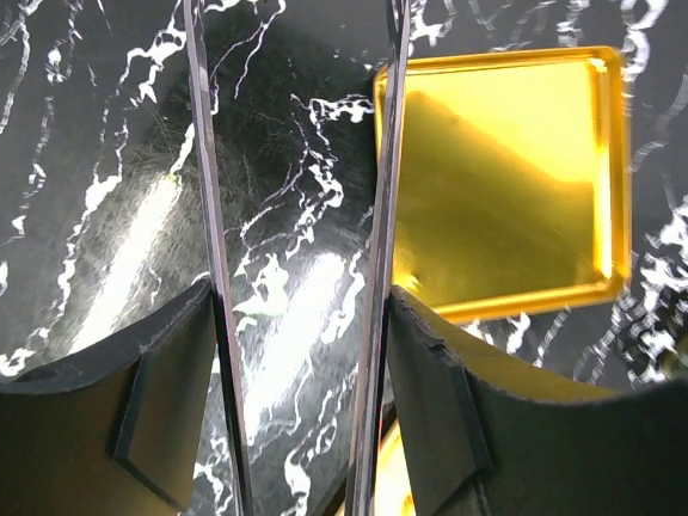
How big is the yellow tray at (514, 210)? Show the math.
Actual size ≈ 18.0 cm
Edge pixels: (505, 52), (514, 314)
Size in the image = √((514 - 505)² + (314 - 52)²) = 262 px
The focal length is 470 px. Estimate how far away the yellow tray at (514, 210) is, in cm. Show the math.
Distance = focal length · actual size / size in the image = 470 · 18.0 / 262 = 32.3 cm
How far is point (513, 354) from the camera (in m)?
0.340
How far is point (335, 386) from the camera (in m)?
0.327
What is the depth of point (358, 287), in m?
0.321
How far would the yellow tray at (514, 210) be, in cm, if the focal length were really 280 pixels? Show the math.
Distance = focal length · actual size / size in the image = 280 · 18.0 / 262 = 19.2 cm
